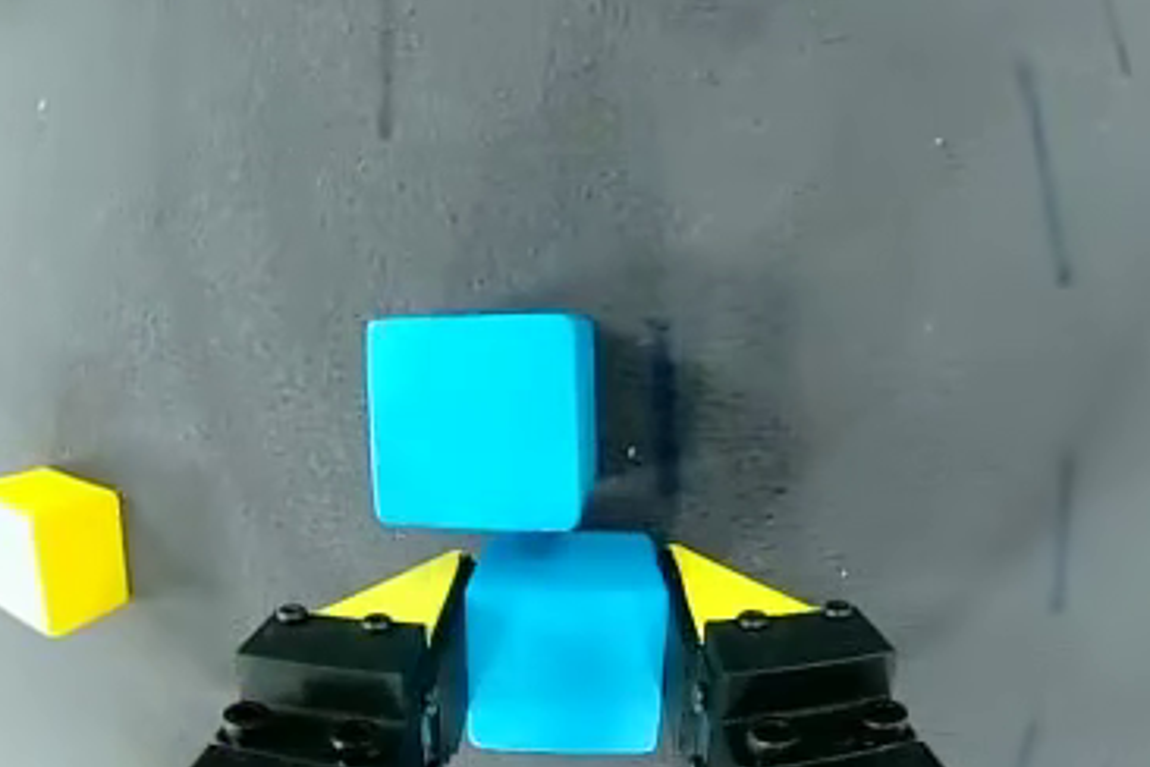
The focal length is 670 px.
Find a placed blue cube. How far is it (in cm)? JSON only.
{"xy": [482, 419], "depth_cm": 8.8}
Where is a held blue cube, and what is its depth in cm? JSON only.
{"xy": [567, 649], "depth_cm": 8.5}
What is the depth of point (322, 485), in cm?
12.1
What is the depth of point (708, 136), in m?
0.11
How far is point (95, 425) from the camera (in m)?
0.13
